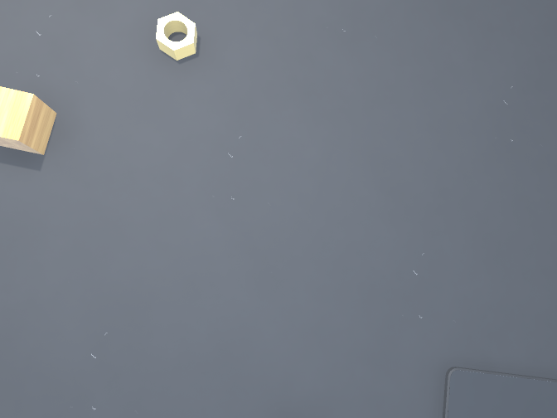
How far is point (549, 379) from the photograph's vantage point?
41.0 centimetres

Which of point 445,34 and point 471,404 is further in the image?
point 445,34

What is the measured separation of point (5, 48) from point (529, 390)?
0.657 meters

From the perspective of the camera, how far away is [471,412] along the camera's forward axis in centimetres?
39.5

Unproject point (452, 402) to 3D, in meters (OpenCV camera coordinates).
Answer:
(0.179, 0.200, 0.394)

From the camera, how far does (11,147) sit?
39.1 centimetres

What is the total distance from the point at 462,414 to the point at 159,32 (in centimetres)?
50.5

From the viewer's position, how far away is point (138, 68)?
0.421 m

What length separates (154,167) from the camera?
0.407 meters

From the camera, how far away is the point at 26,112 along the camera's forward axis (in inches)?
14.08

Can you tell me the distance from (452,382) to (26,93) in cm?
50.3

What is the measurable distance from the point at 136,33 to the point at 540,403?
0.589 m

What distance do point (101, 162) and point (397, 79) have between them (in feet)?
1.118

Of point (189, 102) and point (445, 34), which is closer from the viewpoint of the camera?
point (189, 102)

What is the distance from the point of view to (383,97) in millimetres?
445

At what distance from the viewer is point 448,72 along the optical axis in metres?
0.458

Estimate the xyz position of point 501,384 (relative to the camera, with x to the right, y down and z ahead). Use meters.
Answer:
(0.235, 0.185, 0.402)

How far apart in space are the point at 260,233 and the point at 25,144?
0.235 metres

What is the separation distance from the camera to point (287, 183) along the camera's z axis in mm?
419

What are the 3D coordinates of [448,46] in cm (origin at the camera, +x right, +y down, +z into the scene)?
(20.6, -19.8, 46.3)
